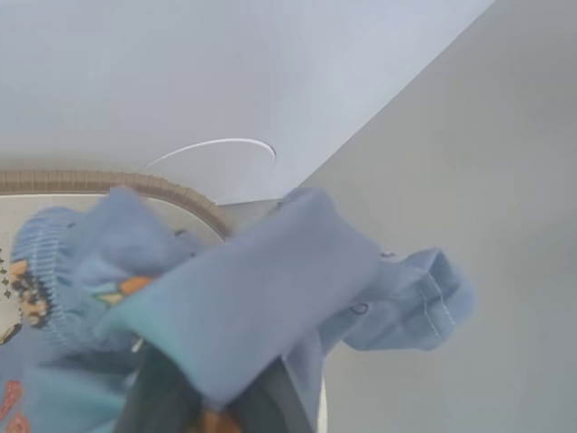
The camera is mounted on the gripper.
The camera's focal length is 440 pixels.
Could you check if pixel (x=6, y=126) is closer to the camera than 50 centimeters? Yes
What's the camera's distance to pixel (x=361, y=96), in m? It's roughly 0.295 meters from the lens.
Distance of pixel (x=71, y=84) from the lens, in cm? Its depth is about 18.6 centimeters.
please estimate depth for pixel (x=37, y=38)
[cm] 15.8 centimeters, roughly.
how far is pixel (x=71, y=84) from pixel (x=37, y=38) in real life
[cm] It's about 2.9 centimeters.
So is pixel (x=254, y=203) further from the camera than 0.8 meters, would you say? No
